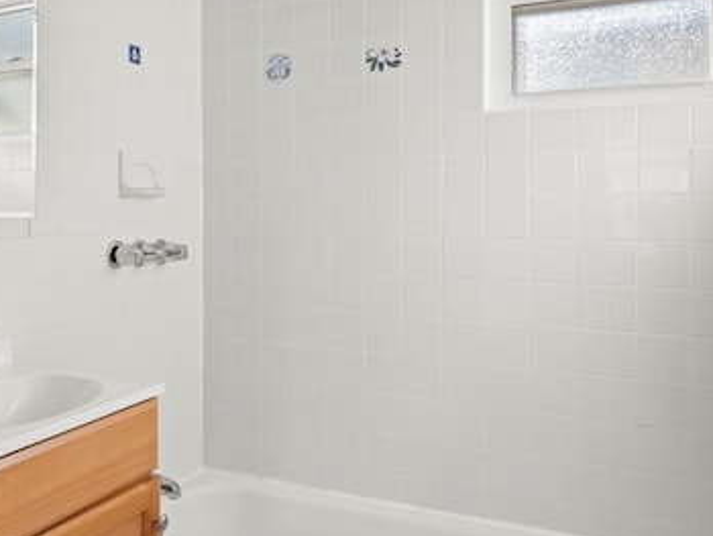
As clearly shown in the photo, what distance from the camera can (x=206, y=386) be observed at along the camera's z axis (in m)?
2.68

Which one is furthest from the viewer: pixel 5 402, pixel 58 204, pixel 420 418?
pixel 420 418

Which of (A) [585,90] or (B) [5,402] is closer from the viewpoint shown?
(B) [5,402]

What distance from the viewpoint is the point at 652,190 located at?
2.16 m

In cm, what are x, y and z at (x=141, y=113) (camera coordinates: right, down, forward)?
(-65, -47, 236)

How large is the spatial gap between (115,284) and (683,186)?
1554 millimetres

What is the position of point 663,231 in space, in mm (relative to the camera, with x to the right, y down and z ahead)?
(786, -92, 2150)

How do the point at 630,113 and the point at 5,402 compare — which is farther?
the point at 630,113

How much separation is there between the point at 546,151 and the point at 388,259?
1.79ft

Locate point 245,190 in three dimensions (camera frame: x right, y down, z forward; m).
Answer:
(-0.37, -0.25, 2.60)

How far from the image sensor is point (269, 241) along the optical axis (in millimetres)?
2574

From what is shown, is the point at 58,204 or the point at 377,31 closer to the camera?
the point at 58,204

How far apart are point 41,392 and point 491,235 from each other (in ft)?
4.24

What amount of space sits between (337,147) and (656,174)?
90 cm

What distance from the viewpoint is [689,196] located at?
2126 millimetres

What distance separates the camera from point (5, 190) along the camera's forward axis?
1779 mm

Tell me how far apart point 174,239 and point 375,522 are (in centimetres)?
108

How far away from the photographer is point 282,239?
2.56 metres

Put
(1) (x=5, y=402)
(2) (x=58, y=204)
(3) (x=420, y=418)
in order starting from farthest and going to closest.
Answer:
(3) (x=420, y=418), (2) (x=58, y=204), (1) (x=5, y=402)

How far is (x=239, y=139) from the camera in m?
2.61

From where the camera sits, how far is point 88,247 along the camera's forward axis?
2147 mm

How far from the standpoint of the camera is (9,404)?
1689 millimetres

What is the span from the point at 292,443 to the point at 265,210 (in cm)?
76
